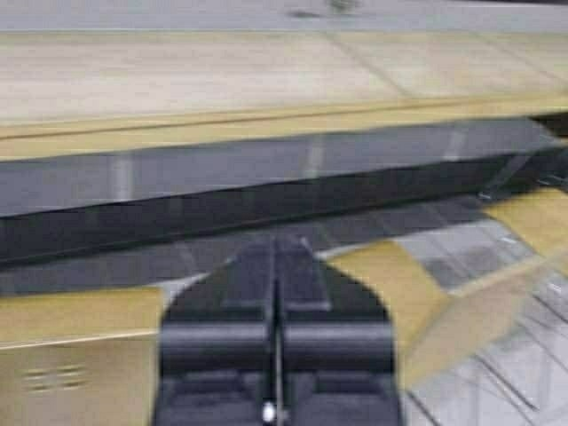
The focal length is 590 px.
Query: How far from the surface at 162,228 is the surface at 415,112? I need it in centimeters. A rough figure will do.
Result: 95 centimeters.
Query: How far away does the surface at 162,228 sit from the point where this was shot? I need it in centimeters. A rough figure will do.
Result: 204 centimeters.
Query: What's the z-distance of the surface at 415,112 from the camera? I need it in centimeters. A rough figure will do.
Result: 158 centimeters.
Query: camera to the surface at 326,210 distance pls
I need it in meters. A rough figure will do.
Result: 2.34 meters.
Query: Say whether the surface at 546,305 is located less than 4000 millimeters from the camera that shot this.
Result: Yes.
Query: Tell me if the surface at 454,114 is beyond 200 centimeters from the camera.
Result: No.
